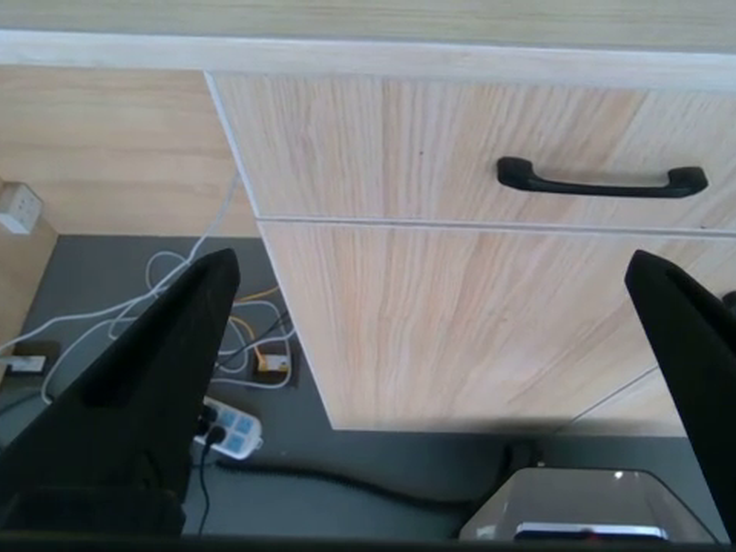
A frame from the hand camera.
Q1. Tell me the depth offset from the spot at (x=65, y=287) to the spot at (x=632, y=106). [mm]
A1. -890 millimetres

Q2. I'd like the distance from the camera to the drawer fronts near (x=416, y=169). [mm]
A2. 314 millimetres

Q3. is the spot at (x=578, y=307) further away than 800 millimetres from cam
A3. no

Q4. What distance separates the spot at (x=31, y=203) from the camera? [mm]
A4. 1092 millimetres

